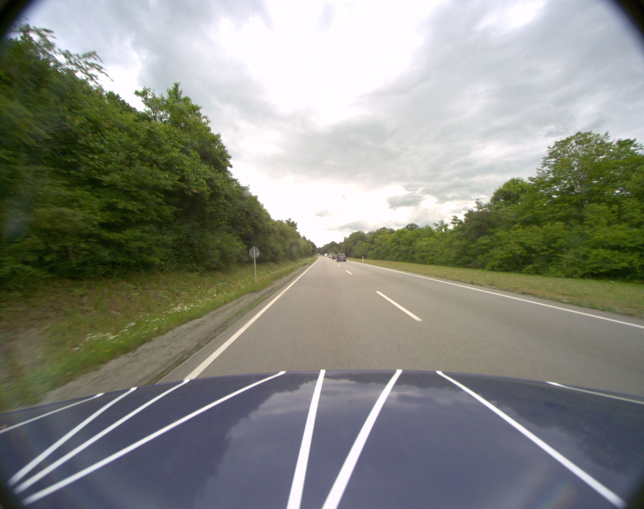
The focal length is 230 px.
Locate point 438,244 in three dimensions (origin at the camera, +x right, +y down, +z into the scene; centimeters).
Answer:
(1844, -198, 3624)

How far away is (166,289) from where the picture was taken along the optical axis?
30.8 feet

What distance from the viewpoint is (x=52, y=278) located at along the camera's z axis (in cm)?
646

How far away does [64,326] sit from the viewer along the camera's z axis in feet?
17.7

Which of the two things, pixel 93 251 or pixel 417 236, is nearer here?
pixel 93 251

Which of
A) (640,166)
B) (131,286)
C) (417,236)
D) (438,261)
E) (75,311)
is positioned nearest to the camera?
(75,311)

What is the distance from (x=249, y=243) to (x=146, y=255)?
37.9ft

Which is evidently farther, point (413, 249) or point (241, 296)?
point (413, 249)

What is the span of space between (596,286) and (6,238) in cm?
2356

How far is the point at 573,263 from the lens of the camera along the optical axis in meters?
15.7

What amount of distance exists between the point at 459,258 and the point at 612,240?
15.2 m

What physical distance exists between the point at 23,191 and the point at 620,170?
105ft

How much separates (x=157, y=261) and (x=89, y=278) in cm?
197

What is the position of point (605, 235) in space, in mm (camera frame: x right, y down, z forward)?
(17249, -1298, 13830)

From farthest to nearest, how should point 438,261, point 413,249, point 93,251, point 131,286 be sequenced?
point 413,249 → point 438,261 → point 131,286 → point 93,251

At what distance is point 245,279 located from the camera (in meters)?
16.2

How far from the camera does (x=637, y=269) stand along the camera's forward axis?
12.5 metres

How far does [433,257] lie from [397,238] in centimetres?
2336

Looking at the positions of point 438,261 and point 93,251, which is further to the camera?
point 438,261

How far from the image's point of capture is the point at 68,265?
667 cm

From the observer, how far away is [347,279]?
47.9ft

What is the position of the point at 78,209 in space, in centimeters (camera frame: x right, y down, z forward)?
(-697, -135, 644)

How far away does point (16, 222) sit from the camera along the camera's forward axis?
498 cm
